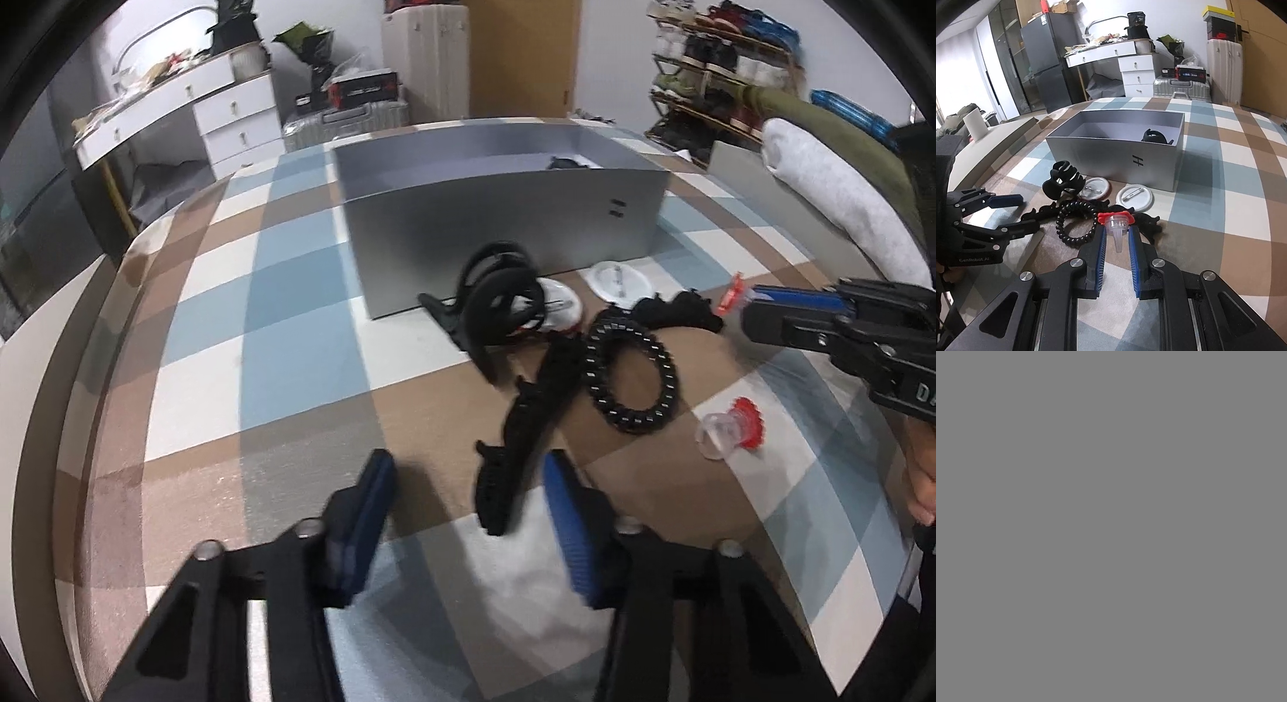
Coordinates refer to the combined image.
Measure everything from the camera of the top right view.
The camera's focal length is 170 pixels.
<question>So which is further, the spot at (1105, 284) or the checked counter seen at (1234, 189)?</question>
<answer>the checked counter seen at (1234, 189)</answer>
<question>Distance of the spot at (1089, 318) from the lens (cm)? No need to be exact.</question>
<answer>approximately 10 centimeters</answer>
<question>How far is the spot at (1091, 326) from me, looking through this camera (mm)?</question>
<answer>approximately 95 millimeters</answer>
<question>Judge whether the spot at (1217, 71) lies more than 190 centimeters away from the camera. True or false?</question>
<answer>false</answer>
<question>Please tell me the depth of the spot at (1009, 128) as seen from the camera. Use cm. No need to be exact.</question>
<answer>approximately 42 centimeters</answer>
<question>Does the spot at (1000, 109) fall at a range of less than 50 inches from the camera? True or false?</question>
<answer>false</answer>
